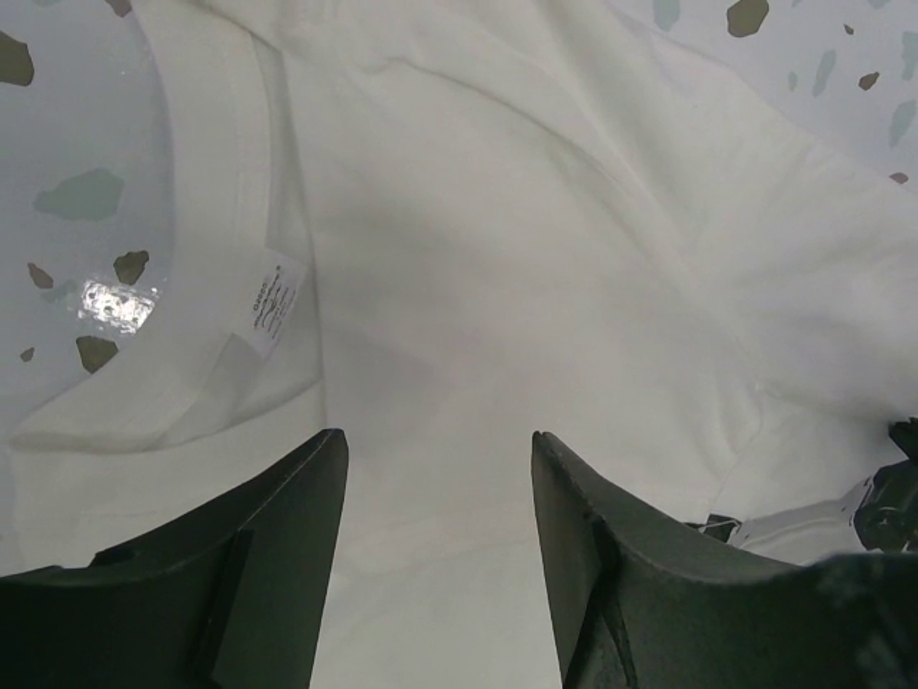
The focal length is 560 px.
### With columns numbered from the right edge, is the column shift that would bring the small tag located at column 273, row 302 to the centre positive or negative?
Negative

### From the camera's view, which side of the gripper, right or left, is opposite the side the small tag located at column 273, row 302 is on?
Right

